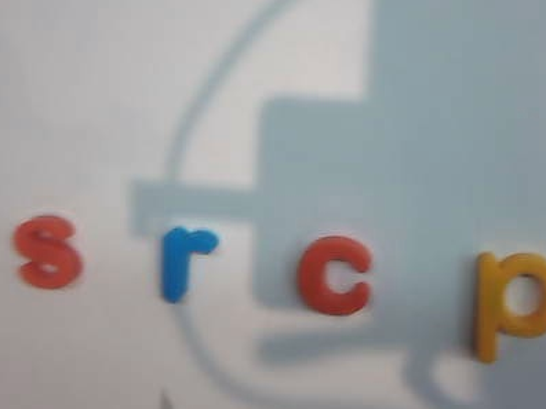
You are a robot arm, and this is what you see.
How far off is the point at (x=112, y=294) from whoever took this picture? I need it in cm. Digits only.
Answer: 20.9
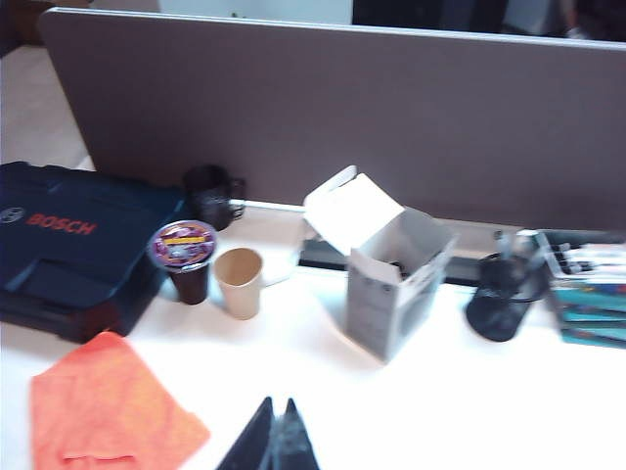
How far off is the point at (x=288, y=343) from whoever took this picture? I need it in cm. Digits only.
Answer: 65.0
